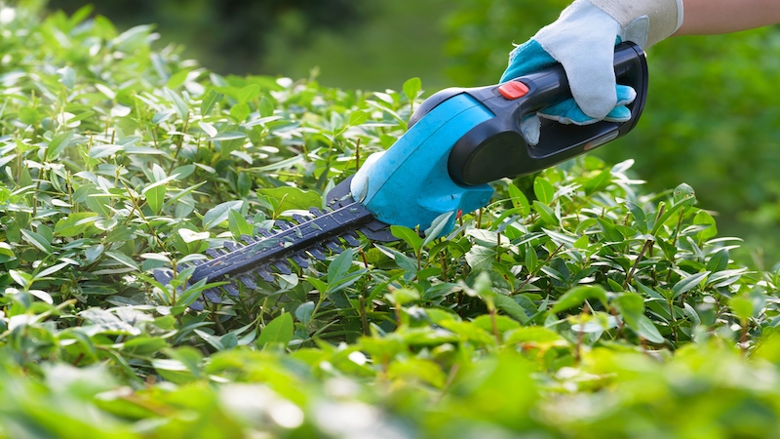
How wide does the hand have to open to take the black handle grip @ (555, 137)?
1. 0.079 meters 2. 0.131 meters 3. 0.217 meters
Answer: 1
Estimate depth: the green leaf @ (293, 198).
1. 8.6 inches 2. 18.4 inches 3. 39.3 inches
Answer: 3
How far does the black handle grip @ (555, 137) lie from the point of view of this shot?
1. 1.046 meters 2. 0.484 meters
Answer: 1
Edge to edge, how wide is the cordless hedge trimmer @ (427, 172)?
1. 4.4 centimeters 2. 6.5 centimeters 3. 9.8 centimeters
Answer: 3
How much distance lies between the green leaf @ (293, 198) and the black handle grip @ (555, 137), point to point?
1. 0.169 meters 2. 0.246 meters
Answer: 2
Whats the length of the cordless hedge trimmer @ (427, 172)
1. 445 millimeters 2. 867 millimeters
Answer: 1
